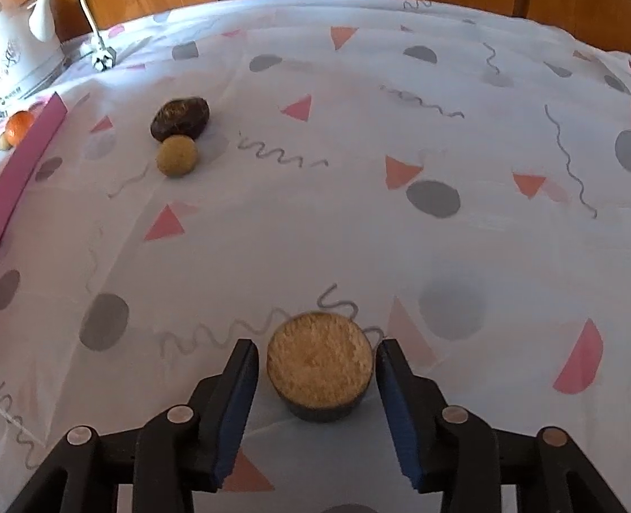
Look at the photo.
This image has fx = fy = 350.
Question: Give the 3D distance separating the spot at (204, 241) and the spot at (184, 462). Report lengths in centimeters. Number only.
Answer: 12.7

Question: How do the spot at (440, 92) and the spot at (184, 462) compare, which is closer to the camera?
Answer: spot at (184, 462)

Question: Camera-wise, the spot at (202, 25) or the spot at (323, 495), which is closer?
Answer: spot at (323, 495)

